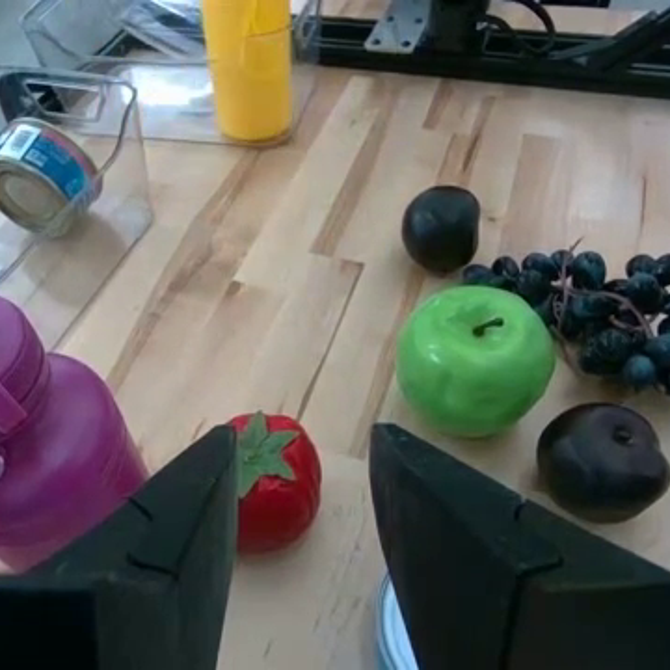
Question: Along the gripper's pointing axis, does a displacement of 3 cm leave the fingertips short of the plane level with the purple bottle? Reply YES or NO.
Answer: YES

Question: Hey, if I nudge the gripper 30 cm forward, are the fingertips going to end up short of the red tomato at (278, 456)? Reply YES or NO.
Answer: NO

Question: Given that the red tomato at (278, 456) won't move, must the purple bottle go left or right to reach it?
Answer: right

